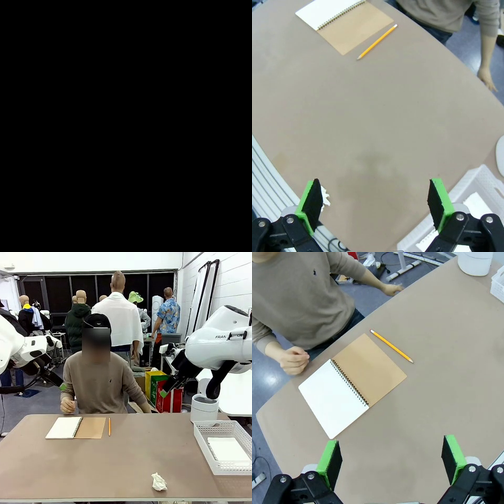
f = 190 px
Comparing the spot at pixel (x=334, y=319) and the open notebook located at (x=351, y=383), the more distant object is the spot at pixel (x=334, y=319).
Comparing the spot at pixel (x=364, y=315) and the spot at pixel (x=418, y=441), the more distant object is the spot at pixel (x=364, y=315).
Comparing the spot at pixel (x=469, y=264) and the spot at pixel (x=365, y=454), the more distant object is the spot at pixel (x=469, y=264).
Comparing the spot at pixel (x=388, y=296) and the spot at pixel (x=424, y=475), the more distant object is the spot at pixel (x=388, y=296).
